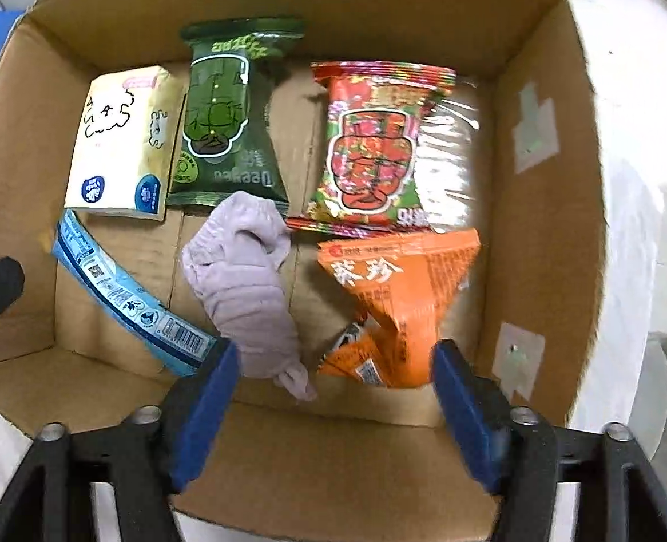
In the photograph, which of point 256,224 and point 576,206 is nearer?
point 576,206

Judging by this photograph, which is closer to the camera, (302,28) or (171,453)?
(171,453)

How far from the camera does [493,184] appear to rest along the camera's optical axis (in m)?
0.195

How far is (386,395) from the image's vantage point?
205 mm

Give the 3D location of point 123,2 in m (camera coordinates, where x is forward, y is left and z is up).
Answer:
(0.120, 0.115, 0.141)

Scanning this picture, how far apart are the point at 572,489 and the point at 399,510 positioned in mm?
201

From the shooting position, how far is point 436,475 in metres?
0.148

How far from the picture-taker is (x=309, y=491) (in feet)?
0.434

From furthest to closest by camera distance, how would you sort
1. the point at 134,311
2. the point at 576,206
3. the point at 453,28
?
the point at 134,311 → the point at 453,28 → the point at 576,206

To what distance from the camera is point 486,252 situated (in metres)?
0.199

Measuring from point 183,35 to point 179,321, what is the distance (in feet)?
0.561

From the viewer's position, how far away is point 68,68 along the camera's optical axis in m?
0.163

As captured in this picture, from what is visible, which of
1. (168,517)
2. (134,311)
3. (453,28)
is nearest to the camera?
(168,517)

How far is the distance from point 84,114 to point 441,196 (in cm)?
23.6

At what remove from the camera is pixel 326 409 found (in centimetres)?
20.8

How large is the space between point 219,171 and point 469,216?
14.9 cm

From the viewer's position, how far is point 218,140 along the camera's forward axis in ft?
0.573

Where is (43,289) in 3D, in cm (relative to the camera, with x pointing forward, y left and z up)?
(18.9, 20.9, -1.7)

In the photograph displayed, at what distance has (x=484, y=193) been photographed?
0.198m

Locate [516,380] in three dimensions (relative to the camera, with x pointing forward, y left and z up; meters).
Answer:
(0.147, -0.087, -0.054)

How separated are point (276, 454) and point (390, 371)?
2.84 inches

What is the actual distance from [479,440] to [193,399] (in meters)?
0.072

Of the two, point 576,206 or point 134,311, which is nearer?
point 576,206
